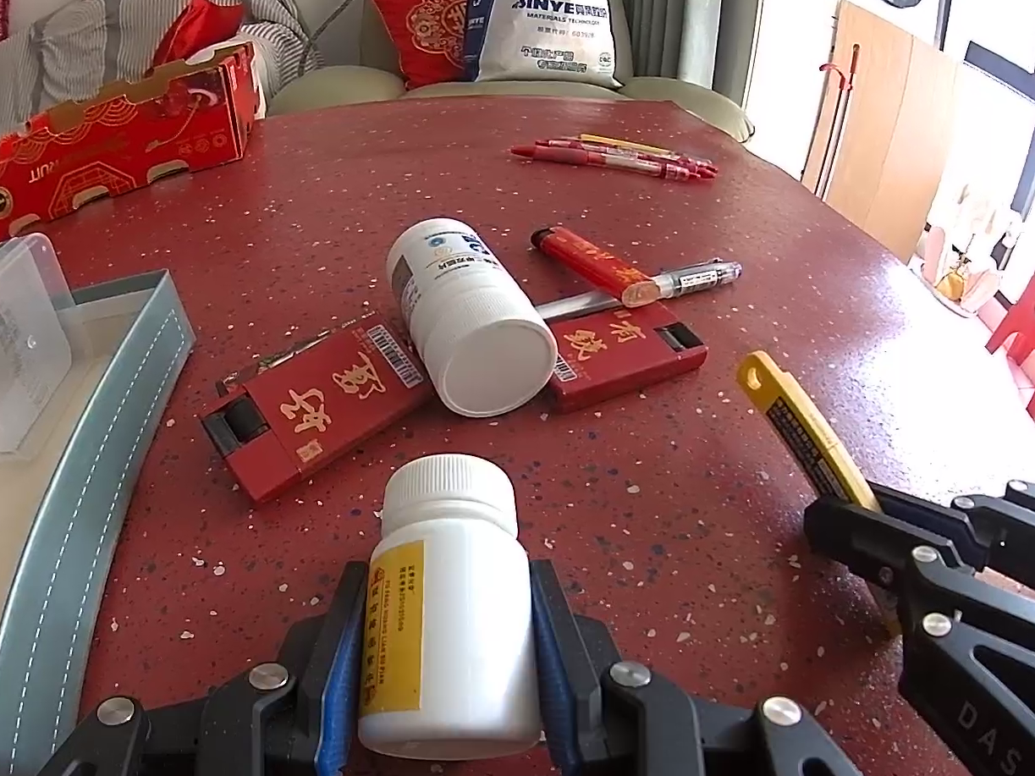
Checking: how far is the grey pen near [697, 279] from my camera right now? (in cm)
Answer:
20.8 cm
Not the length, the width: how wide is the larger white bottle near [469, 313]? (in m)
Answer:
0.036 m
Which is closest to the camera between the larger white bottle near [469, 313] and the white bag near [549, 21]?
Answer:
The larger white bottle
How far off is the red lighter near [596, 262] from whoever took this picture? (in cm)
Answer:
19.7 cm
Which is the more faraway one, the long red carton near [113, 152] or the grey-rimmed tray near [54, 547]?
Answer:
The long red carton
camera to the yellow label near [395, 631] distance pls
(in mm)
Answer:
89 mm
